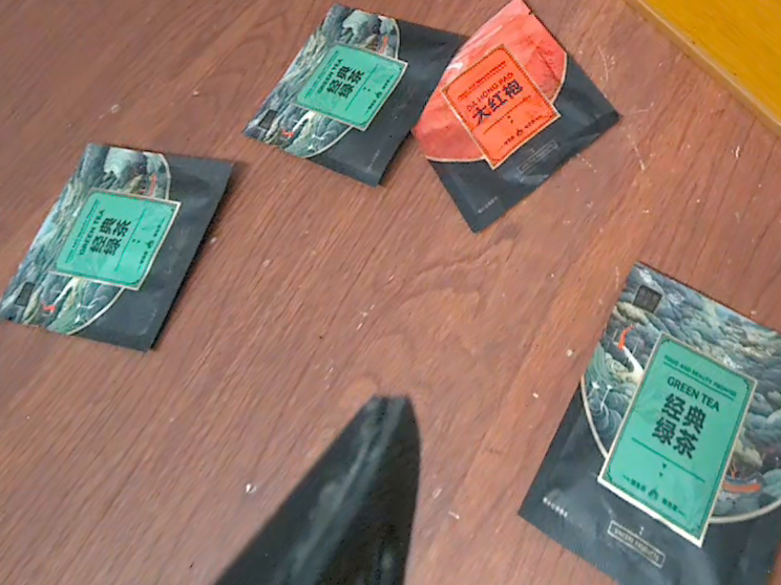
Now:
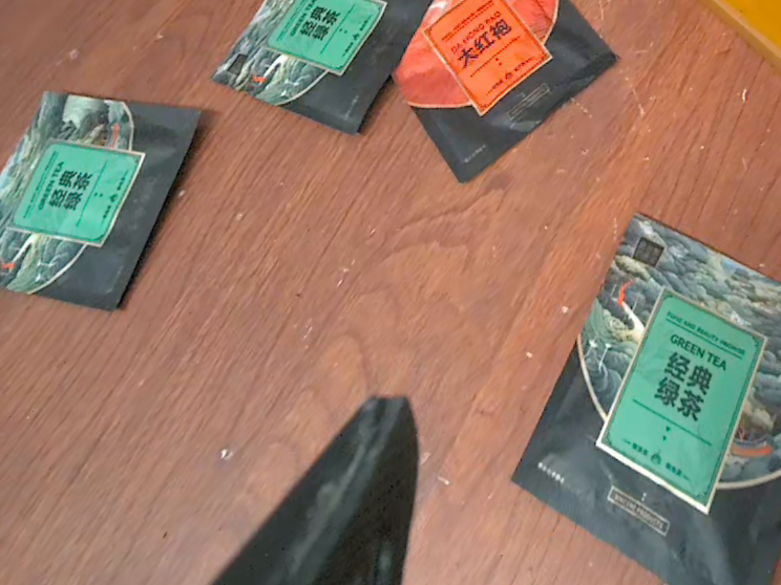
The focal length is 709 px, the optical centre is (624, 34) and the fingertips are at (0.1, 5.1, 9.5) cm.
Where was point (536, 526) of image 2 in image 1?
[541, 559]
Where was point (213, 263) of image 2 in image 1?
[241, 307]
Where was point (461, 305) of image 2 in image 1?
[472, 348]
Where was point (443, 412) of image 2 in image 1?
[454, 450]
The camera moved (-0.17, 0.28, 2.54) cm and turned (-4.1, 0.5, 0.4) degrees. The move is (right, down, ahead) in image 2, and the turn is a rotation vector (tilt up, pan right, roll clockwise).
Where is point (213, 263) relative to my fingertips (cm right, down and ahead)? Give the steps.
Match in image 1: (241, 307)
Lens distortion: small
Without the rotation = (241, 307) rotated by (4.1, -0.5, -0.4) degrees = (244, 254)
Disparity in x = 244 - 213 = 31 px
Pixels from centre = 244 - 624 = -380 px
Depth = (focal length * move right - pixels from centre * move ahead) / disparity = (709 * (-0.17) - (-380) * 2.54) / 31 = (-120.53 - (-965.2)) / 31 = 844.67 / 31 = 27.2 cm
Right of the camera ~ -15.7 cm
Down from the camera ~ 8.2 cm
Offset = (right, down, depth) - fingertips = (-15.7, 8.2, 27.2) - (0.1, 5.1, 9.5) = (-15.8, 3.1, 17.7) cm
If I closed now, would that point be between the fingertips? no
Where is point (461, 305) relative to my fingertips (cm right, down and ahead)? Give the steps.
Match in image 1: (472, 348)
Lens distortion: small, but non-square pixels can throw off triangulation
Depth ~ 25.8 cm
Right of the camera ~ -5.9 cm
Down from the camera ~ 9.2 cm
Offset = (right, down, depth) - fingertips = (-5.9, 9.2, 25.8) - (0.1, 5.1, 9.5) = (-6.0, 4.1, 16.3) cm
If I closed now, would that point be between the fingertips? no
